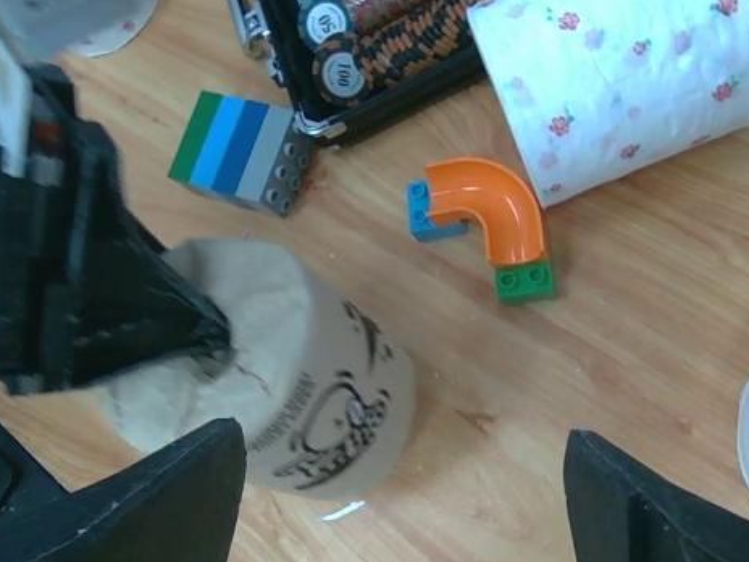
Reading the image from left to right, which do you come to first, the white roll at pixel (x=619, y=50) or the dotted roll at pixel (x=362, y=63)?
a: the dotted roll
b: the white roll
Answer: a
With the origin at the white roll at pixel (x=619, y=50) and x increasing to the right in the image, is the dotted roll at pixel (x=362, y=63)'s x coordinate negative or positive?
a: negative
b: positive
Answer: a
